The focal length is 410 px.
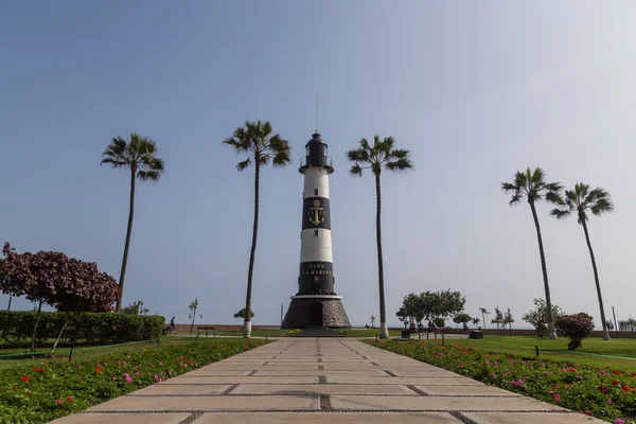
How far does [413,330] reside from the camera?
34.5 metres

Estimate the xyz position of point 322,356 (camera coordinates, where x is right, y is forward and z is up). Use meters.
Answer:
(0.14, 12.20, -4.28)

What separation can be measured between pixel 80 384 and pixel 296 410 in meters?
3.48

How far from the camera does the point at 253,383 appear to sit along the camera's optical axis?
6.55 m

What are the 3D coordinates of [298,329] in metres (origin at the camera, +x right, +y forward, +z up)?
(-1.53, 32.25, -9.16)

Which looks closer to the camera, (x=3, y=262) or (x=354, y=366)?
(x=354, y=366)

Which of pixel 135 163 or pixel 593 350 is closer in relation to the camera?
pixel 593 350

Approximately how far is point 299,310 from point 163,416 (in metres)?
29.8

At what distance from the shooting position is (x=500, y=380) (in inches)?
270

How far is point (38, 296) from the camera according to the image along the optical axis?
13.3 metres

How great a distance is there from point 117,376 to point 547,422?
19.9ft

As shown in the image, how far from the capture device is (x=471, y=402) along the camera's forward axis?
5109mm

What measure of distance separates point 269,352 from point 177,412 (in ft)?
34.2

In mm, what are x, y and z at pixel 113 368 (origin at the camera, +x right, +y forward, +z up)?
(-3812, 7707, -2921)

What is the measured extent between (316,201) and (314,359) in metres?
24.7

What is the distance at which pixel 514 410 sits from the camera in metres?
4.68

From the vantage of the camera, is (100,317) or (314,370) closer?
(314,370)

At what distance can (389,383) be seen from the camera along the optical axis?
6664mm

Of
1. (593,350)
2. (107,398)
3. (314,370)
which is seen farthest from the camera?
(593,350)

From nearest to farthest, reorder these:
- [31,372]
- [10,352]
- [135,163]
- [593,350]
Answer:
1. [31,372]
2. [10,352]
3. [593,350]
4. [135,163]

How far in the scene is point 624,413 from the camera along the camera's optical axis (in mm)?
4699

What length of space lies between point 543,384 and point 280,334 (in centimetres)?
2476

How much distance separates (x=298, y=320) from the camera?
3303cm
